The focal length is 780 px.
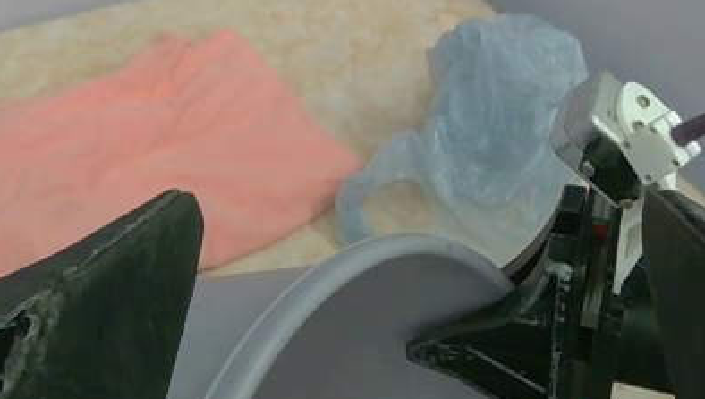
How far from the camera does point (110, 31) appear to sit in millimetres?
807

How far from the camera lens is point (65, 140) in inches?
26.74

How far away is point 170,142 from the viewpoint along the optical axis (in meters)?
0.712

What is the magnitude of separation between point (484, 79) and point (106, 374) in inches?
22.94

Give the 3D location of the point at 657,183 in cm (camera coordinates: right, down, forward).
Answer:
(11.2, -0.6, 27.7)

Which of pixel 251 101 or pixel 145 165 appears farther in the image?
pixel 251 101

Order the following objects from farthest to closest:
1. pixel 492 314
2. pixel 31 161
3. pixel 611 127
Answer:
1. pixel 31 161
2. pixel 492 314
3. pixel 611 127

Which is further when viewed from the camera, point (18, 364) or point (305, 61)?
point (305, 61)

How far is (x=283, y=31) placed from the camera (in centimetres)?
86.9

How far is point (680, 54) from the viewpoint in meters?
0.876

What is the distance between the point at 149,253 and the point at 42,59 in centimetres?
70.5

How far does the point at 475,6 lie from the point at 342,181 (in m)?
0.425

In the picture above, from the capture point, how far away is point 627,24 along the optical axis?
36.18 inches

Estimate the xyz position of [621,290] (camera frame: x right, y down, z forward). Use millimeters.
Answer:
(111, 37, 315)

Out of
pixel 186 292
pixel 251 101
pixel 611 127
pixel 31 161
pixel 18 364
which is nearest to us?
pixel 18 364

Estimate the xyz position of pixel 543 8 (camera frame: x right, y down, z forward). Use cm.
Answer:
(25.9, -25.9, 101.0)

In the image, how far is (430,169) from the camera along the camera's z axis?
0.652 meters

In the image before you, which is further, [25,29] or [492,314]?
[25,29]

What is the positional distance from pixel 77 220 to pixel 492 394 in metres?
0.386

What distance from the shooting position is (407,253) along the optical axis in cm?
30.7

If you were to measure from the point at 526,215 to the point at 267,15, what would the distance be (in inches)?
15.23

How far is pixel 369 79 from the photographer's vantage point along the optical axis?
2.794 ft

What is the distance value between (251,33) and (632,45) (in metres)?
0.466
